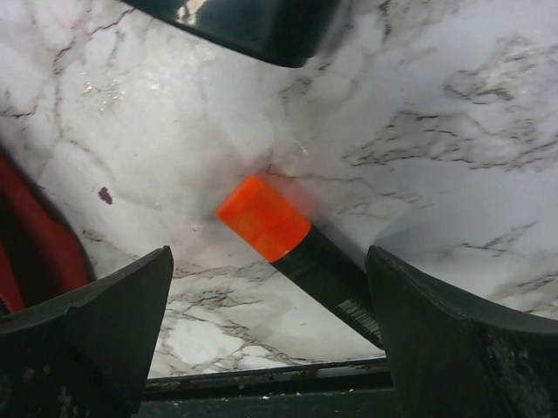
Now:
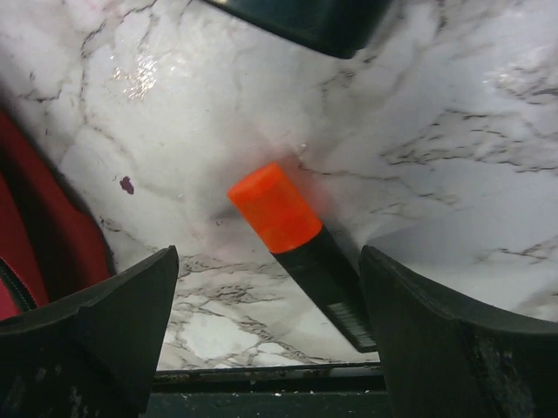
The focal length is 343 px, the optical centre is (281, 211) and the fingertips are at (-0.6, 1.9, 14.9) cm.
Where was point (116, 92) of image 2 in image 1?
[89, 106]
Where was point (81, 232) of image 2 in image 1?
[62, 243]
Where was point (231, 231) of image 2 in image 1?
[207, 236]
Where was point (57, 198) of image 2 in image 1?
[37, 210]
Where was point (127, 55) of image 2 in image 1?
[97, 70]
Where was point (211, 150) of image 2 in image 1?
[183, 158]
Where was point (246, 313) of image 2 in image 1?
[228, 316]
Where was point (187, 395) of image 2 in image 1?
[177, 403]
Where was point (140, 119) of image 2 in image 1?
[114, 131]
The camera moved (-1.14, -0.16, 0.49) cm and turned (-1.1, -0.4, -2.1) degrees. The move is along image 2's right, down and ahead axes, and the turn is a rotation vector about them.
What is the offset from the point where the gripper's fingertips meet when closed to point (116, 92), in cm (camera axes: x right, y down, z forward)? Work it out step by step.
Same point in image 1: (89, 106)
Lens distortion: small
Without the rotation = (89, 106) rotated by (1.1, 0.4, 2.1) degrees = (95, 92)
Parallax in x = 95 − 116 = -21 px
Pixels from centre = 95 − 281 = -186 px
Depth = (focal length × move right − pixels from centre × move ahead) / parallax = (343 × (-1.14) − (-186) × 0.49) / (-21) = (-391.02 − (-91.14)) / (-21) = -299.88 / (-21) = 14.3 cm
Right of the camera = (x − centre x) × depth / focal length = (116 − 281) × 14.3 / 343 = -6.9 cm
Down from the camera = (y − centre y) × depth / focal length = (92 − 211) × 14.3 / 343 = -5.0 cm
From the fingertips = (right, down, depth) − fingertips = (-6.9, -5.0, 14.3) − (-0.6, 1.9, 14.9) = (-6.3, -6.9, -0.6) cm
Between the fingers? no
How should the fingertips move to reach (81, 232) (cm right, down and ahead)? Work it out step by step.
Same point in image 1: (62, 243)
Lens distortion: small
Without the rotation = (62, 243) rotated by (1.1, 0.4, 2.1) degrees = (65, 228)
Parallax in x = 65 − 81 = -16 px
Pixels from centre = 65 − 281 = -216 px
Depth = (focal length × move right − pixels from centre × move ahead) / parallax = (343 × (-1.14) − (-216) × 0.49) / (-16) = (-391.02 − (-105.84)) / (-16) = -285.18 / (-16) = 17.8 cm
Right of the camera = (x − centre x) × depth / focal length = (81 − 281) × 17.8 / 343 = -10.4 cm
Down from the camera = (y − centre y) × depth / focal length = (232 − 211) × 17.8 / 343 = 1.1 cm
From the fingertips = (right, down, depth) − fingertips = (-10.4, 1.1, 17.8) − (-0.6, 1.9, 14.9) = (-9.8, -0.8, 2.9) cm
Between the fingers? no
